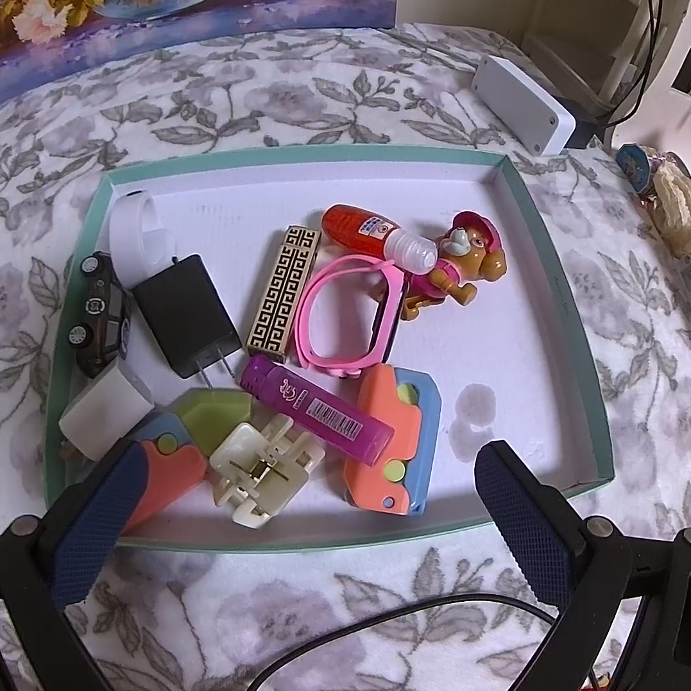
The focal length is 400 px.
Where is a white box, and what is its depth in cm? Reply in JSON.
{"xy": [523, 102], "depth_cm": 27.6}
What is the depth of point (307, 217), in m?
0.250
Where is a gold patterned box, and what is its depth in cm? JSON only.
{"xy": [283, 289], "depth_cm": 21.0}
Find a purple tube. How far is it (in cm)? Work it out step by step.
Position in the image: (317, 410)
Endpoints: (303, 427), (325, 390)
Apparent size = √((325 - 303)² + (427 - 390)²) = 43 px
Actual size ≈ 2.0 cm
Depth = focal length · actual size / apparent size = 400 · 2.0 / 43 = 18.6 cm
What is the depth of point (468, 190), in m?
0.264
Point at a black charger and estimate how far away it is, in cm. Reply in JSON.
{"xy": [186, 314], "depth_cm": 19.1}
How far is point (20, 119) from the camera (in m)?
0.332
